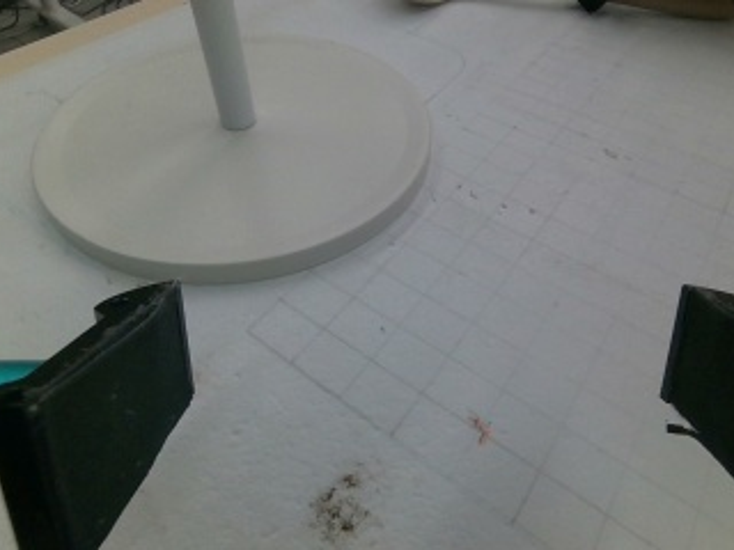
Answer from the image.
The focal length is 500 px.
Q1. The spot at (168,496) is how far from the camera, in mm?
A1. Approximately 161 millimetres

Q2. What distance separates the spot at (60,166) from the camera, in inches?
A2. Approximately 10.0 inches

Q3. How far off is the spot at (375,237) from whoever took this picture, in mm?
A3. Approximately 237 millimetres

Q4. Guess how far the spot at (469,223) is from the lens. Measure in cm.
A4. Approximately 24.4 centimetres

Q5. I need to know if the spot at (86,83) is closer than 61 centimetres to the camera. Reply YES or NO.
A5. YES

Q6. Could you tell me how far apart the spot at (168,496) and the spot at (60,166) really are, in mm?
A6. Approximately 180 millimetres

